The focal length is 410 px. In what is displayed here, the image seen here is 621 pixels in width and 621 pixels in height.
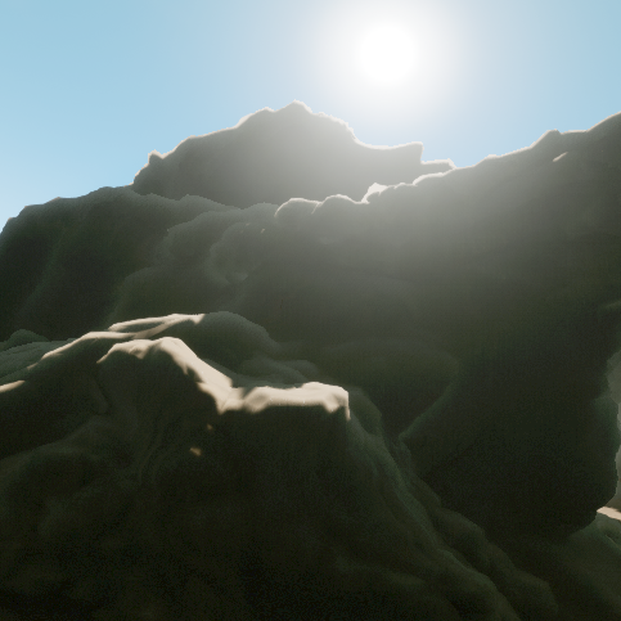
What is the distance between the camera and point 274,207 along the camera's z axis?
23582 mm

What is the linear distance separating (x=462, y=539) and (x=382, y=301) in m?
8.16

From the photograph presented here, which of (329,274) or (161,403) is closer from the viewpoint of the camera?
(161,403)

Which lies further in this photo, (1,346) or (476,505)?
(1,346)

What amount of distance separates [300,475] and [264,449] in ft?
2.42

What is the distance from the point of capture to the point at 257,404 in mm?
7537

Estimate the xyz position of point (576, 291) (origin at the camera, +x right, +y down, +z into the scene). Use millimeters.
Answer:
(9629, -761, 14940)

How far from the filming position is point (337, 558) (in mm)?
6646

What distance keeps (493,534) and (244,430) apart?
28.4ft

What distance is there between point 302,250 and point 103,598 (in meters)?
13.6

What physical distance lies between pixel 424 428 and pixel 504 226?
8880 mm

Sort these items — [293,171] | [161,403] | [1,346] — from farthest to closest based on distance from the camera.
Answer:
[293,171] → [1,346] → [161,403]

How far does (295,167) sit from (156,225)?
22595 millimetres

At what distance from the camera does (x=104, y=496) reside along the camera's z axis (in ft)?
24.4

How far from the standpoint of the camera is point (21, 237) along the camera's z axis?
27929 mm

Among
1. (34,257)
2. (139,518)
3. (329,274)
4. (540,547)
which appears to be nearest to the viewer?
(139,518)

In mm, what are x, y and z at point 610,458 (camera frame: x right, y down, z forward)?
(9355, 4548, 13353)

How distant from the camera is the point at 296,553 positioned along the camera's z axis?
6.45 m

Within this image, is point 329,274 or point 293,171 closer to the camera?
point 329,274

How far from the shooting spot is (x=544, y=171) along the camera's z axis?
50.0ft

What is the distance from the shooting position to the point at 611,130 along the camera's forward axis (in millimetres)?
15797

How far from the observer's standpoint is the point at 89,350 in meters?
10.4

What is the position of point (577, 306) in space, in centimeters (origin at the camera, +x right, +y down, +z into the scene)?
(961, -20, 1489)
